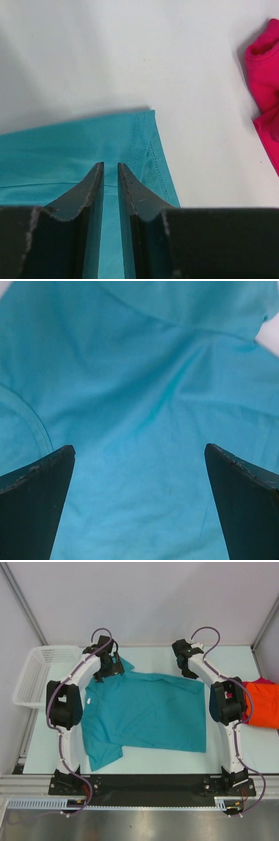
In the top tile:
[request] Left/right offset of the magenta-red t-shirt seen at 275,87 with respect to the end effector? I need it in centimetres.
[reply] right by 16.2 centimetres
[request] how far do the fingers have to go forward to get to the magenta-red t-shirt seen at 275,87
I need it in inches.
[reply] approximately 3.9 inches
